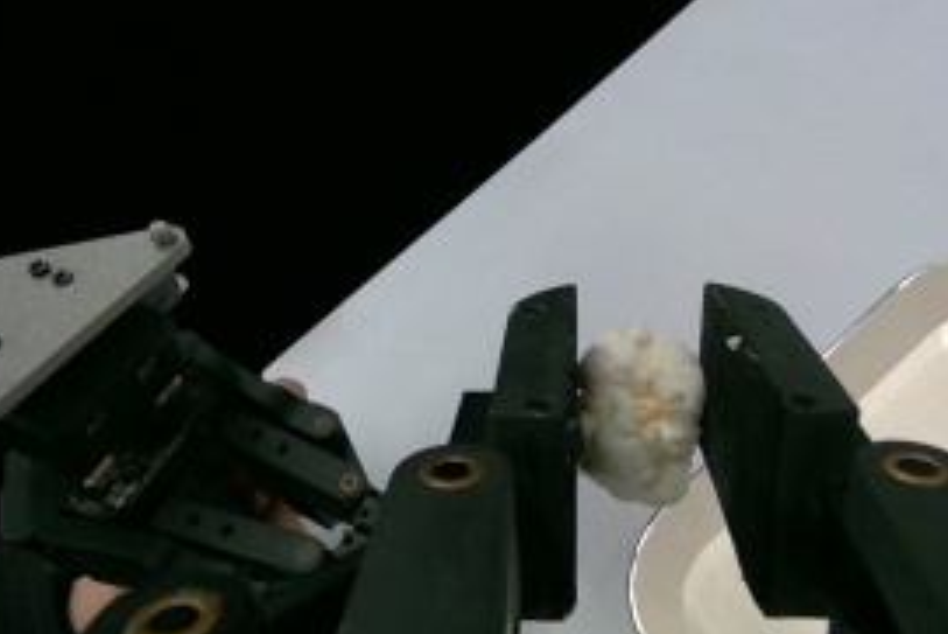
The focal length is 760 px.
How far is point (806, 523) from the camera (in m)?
0.076
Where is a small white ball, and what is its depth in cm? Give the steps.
Position in the image: (641, 411)
Endpoints: (635, 501), (645, 327)
Apparent size = sqrt((645 - 635)^2 + (501 - 327)^2) = 174 px
Real size ≈ 2.2 cm
Distance from the camera = focal length * real size / apparent size = 760 * 2.2 / 174 = 9.6 cm
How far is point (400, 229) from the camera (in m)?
1.139
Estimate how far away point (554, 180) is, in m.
0.460
